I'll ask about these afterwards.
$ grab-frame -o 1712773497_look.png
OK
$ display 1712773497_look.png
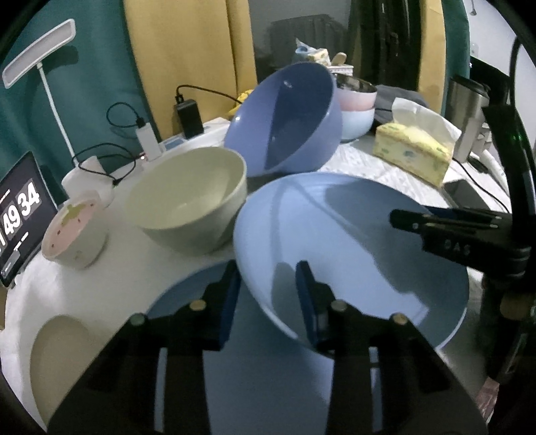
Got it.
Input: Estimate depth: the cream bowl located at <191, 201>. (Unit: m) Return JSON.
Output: {"answer_m": 0.236}
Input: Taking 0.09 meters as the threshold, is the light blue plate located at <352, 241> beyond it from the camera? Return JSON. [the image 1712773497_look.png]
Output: {"answer": true}
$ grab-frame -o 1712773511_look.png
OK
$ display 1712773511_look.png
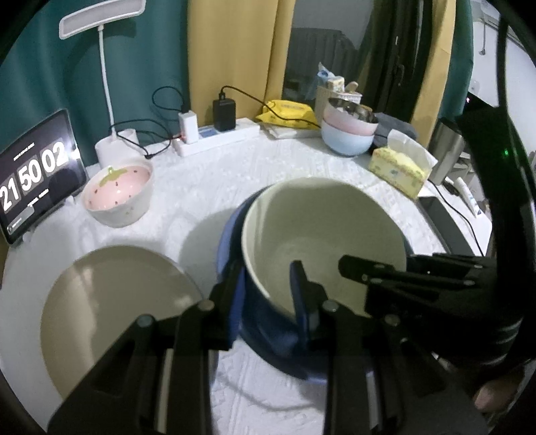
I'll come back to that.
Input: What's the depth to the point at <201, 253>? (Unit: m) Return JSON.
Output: {"answer_m": 0.232}
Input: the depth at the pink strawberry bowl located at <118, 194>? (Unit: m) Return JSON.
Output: {"answer_m": 0.272}
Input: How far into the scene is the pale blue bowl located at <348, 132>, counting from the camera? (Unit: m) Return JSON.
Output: {"answer_m": 0.348}
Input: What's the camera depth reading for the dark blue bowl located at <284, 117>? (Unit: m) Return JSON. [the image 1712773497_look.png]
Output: {"answer_m": 0.271}
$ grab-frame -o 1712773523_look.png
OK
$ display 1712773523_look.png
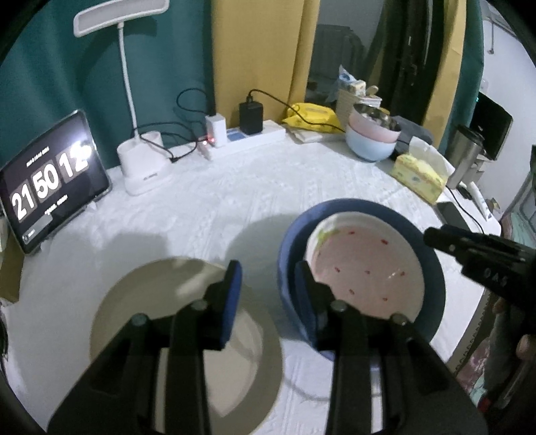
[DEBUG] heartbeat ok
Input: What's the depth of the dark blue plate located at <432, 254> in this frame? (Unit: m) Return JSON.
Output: {"answer_m": 0.159}
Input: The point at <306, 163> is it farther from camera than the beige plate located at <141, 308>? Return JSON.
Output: {"answer": true}
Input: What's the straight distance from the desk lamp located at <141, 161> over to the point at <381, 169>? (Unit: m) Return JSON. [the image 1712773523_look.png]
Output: {"answer_m": 0.490}
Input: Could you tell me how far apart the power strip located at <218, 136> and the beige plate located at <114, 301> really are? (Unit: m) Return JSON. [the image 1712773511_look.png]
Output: {"answer_m": 0.354}
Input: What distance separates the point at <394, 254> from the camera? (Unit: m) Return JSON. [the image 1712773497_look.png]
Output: {"answer_m": 0.155}
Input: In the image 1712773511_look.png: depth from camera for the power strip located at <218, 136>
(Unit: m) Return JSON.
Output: {"answer_m": 0.396}
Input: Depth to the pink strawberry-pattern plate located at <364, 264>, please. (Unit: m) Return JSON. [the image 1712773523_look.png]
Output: {"answer_m": 0.194}
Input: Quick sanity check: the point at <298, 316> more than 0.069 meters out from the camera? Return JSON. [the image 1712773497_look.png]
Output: {"answer": true}
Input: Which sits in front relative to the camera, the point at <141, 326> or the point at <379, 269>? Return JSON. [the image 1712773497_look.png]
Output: {"answer": "point at <141, 326>"}
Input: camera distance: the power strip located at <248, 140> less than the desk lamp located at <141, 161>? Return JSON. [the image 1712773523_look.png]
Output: {"answer": false}
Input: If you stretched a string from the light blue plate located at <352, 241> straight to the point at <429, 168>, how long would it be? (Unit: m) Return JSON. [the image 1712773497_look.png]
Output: {"answer_m": 0.172}
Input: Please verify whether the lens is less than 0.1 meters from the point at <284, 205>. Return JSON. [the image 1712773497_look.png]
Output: {"answer": false}
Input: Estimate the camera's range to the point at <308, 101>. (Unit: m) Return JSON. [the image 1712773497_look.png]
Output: {"answer_m": 0.225}
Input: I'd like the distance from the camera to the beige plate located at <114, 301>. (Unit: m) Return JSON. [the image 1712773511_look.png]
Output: {"answer_m": 0.165}
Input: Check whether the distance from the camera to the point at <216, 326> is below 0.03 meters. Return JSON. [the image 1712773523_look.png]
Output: {"answer": false}
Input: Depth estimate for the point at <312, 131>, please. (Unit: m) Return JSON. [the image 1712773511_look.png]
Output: {"answer_m": 0.453}
